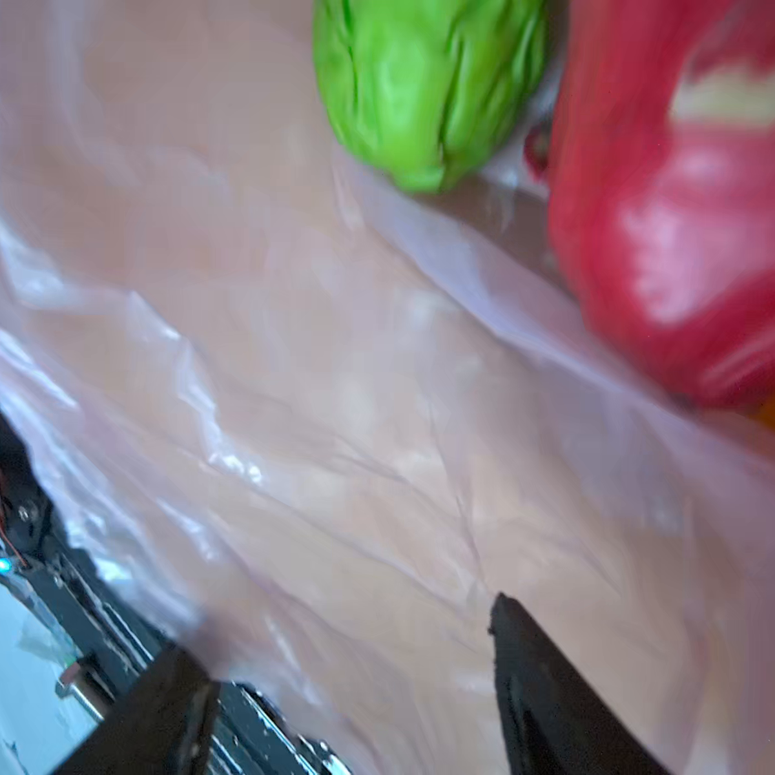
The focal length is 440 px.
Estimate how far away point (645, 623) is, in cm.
14.5
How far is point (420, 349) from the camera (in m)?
0.17
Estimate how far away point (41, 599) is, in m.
0.33
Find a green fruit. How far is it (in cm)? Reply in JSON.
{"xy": [427, 68], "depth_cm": 11.2}
